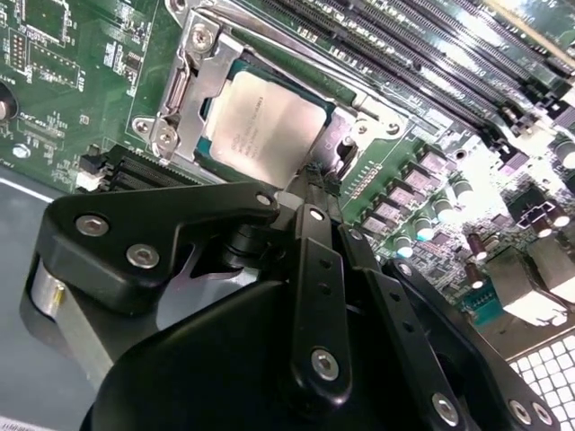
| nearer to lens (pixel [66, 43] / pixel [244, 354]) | pixel [244, 354] |
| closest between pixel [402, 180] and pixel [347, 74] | pixel [347, 74] |
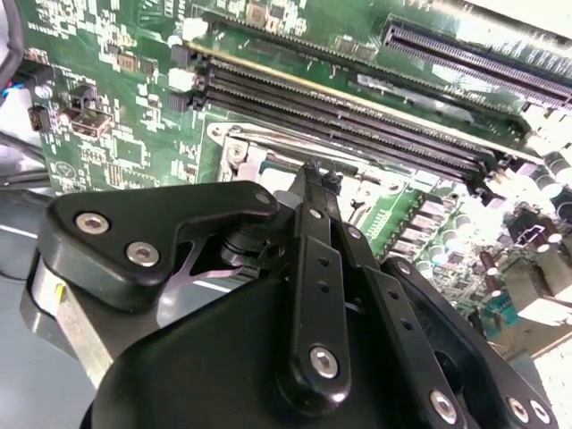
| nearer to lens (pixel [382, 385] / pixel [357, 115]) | pixel [382, 385] |
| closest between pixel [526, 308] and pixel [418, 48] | pixel [418, 48] |
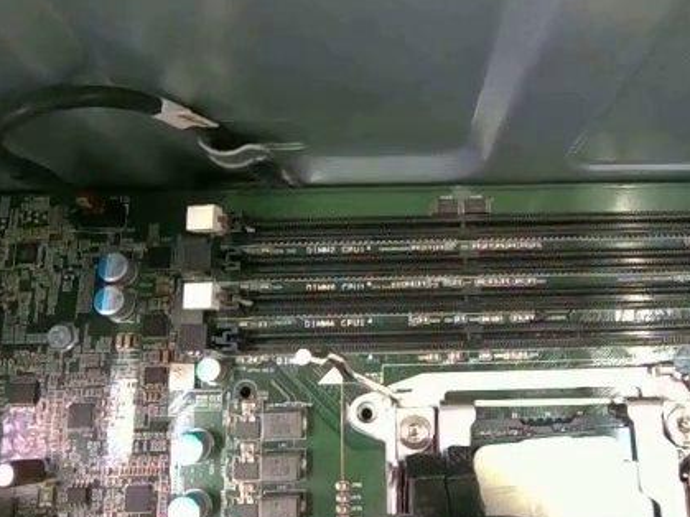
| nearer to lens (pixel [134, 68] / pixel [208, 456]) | pixel [134, 68] |
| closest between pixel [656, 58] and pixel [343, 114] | pixel [656, 58] |
